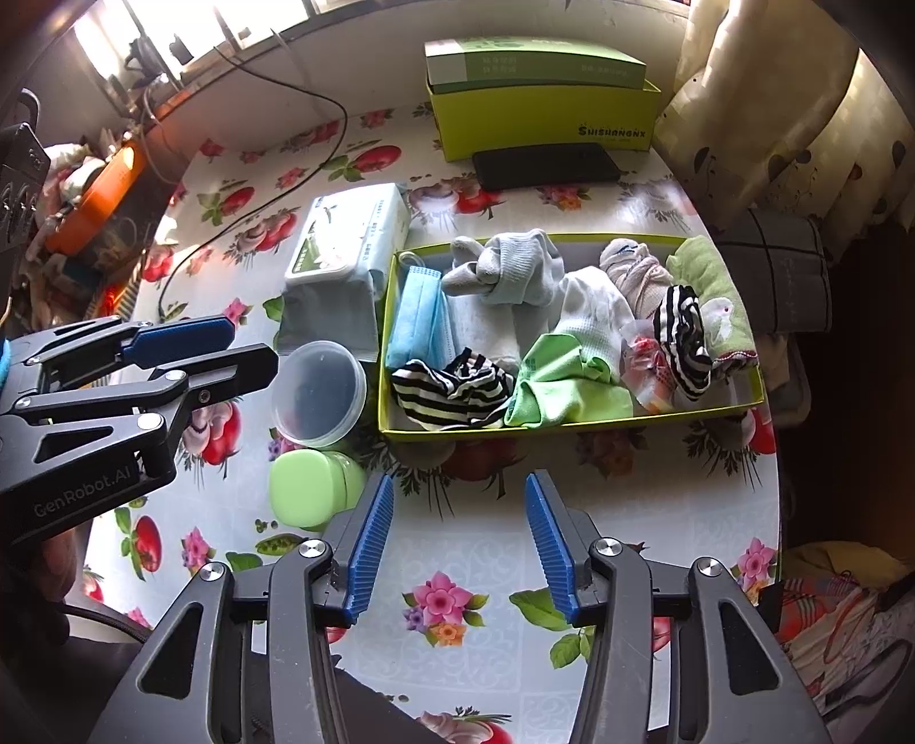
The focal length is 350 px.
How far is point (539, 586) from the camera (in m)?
0.206
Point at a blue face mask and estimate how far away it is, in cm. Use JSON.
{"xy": [421, 321], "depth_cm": 24.6}
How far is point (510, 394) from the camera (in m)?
0.228
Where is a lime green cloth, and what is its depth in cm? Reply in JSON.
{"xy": [564, 390], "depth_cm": 21.2}
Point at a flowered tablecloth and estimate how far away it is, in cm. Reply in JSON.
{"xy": [475, 567], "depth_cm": 21.8}
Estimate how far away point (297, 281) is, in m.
0.242
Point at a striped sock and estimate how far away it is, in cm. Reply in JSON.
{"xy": [452, 390], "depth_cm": 22.8}
